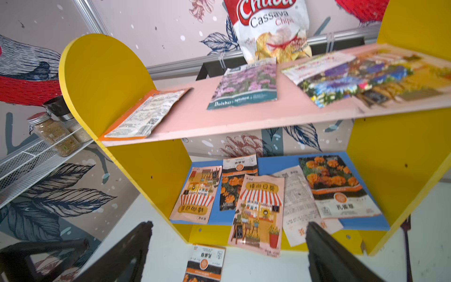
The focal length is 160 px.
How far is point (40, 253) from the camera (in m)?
0.197
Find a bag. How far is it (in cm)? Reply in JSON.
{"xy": [270, 24], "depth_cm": 34.2}
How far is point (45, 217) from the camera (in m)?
0.495
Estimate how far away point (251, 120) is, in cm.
21.0
